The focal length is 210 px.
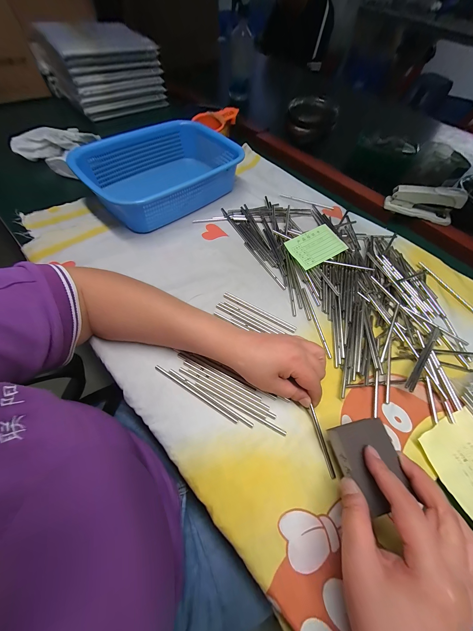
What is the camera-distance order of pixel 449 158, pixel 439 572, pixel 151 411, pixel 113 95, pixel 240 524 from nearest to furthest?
pixel 439 572, pixel 240 524, pixel 151 411, pixel 449 158, pixel 113 95

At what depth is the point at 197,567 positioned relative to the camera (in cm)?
33.5

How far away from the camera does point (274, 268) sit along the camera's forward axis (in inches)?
14.73

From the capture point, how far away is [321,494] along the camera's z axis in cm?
22.3

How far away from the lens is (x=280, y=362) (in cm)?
23.2

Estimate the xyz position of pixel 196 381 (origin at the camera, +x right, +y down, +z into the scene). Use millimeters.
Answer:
(-50, 83, 269)

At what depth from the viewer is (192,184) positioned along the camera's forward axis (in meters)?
0.363

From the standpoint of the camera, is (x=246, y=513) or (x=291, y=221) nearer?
(x=246, y=513)

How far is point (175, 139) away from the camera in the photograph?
1.561 ft

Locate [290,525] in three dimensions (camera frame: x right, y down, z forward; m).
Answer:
(0.053, 0.204, 0.209)

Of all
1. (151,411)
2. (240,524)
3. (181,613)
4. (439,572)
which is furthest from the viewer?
(181,613)

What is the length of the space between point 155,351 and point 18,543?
180 millimetres

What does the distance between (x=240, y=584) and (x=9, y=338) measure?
0.486m

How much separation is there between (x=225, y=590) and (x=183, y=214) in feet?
2.065

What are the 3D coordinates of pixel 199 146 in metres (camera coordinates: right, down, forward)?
(-0.086, -0.396, 0.503)

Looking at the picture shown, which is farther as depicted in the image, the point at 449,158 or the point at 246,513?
the point at 449,158

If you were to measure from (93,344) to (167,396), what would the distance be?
0.410 ft

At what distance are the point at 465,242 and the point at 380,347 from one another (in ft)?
1.021

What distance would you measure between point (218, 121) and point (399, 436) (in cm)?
73.3

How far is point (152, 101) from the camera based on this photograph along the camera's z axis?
643 mm

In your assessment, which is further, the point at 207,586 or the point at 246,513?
the point at 207,586

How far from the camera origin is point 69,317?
225 millimetres

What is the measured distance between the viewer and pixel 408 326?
0.326 meters
